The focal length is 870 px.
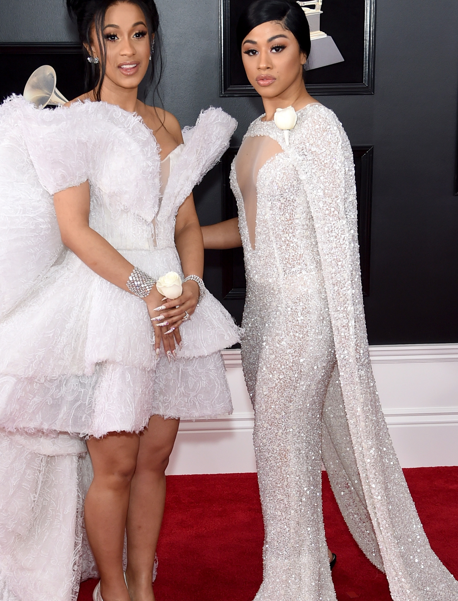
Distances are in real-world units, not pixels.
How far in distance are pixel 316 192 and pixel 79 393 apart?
81 centimetres

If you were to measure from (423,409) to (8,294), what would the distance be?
2027mm

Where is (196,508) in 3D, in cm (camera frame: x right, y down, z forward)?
(-13, 81, 332)

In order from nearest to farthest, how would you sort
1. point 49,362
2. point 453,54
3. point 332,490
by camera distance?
point 49,362 → point 332,490 → point 453,54

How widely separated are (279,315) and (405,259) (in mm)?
1358

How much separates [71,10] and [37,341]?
2.86ft

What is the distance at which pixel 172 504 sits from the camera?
11.0 ft

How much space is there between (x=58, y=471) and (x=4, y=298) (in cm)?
56

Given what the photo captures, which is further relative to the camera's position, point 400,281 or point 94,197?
point 400,281

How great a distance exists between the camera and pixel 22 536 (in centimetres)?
244

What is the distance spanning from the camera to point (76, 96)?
11.0 ft

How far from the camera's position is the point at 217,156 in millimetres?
2451

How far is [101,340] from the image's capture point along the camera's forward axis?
2177 mm

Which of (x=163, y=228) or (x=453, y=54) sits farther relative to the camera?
(x=453, y=54)

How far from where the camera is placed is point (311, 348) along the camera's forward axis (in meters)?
2.33

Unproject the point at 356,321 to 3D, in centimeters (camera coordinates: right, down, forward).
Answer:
(34, 6, 229)

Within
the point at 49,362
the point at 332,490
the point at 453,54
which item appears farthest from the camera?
the point at 453,54

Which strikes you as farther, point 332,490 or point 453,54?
point 453,54

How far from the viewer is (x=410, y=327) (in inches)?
142

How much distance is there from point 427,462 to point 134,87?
2150 millimetres

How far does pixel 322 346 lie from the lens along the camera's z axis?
2.34 m

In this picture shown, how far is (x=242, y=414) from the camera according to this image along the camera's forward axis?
142 inches

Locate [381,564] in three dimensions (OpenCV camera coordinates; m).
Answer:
(0.48, 0.84, 2.71)
